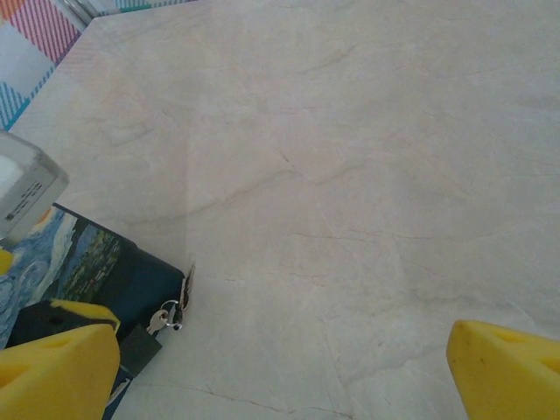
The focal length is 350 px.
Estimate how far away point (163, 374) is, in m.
0.257
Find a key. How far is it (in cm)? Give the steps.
Pixel: (160, 318)
Edges: (152, 334), (164, 310)
Span in pixels = √((164 − 152)² + (334 − 310)²) = 27 px
Actual span ≈ 1.9 cm
Depth = focal length × actual span / span in pixels = 350 × 1.9 / 27 = 24.6 cm
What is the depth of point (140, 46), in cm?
51.0
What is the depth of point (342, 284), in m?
0.236
